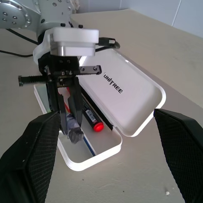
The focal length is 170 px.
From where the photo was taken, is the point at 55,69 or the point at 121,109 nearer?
the point at 55,69

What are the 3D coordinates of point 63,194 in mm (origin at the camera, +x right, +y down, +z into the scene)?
(-50, 125, 219)

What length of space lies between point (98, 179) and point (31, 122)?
0.19m

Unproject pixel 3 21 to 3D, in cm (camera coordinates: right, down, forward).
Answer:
(-13.4, -10.9, 22.1)

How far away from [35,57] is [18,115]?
126 millimetres

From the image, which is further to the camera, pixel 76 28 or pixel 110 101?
pixel 110 101

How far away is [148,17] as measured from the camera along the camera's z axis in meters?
0.82

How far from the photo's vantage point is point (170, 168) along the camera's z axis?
0.08 m

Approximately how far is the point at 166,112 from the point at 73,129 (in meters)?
0.16

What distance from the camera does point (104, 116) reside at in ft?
0.95

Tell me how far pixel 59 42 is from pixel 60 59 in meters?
0.06

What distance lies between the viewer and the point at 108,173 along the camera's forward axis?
0.802 ft

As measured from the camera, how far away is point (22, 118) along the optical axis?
0.29 meters

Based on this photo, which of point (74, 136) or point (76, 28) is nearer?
point (76, 28)

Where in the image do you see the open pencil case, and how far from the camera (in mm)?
[130,97], 261 mm

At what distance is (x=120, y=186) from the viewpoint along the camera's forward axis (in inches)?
9.18

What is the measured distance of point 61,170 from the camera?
241mm

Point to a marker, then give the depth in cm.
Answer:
(74, 131), 22.7 cm

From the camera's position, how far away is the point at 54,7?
8.64 inches
